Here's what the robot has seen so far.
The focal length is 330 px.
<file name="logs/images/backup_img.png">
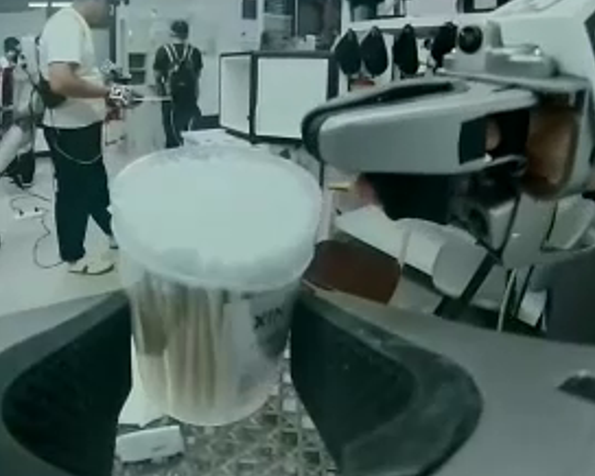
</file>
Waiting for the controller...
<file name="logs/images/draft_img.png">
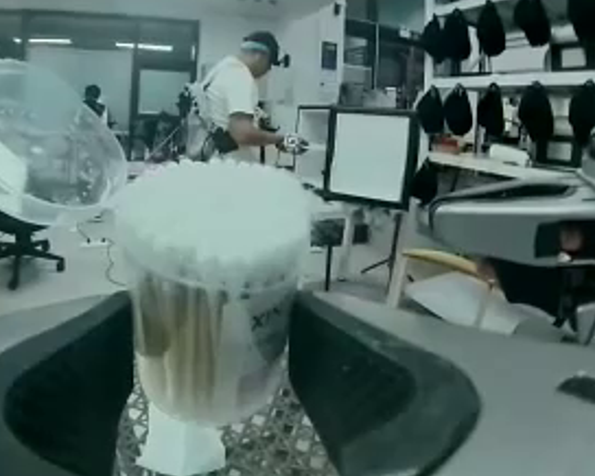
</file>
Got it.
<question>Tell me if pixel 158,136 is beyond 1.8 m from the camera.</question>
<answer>yes</answer>
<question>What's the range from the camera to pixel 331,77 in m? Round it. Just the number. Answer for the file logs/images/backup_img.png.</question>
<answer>1.4</answer>
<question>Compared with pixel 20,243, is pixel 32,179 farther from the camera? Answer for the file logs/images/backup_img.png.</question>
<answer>yes</answer>
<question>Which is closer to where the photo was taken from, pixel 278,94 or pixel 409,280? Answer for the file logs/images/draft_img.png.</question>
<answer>pixel 409,280</answer>
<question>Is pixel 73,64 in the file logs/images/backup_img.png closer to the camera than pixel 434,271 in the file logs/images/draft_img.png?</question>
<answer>yes</answer>
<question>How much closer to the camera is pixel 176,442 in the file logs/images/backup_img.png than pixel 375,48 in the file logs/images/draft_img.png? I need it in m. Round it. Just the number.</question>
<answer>5.2</answer>
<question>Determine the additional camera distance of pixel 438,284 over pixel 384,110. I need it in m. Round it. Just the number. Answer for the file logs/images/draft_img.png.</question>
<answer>0.9</answer>
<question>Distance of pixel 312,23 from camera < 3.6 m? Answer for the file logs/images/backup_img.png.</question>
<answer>no</answer>
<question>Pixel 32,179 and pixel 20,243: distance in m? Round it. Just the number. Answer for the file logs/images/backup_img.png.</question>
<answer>1.4</answer>
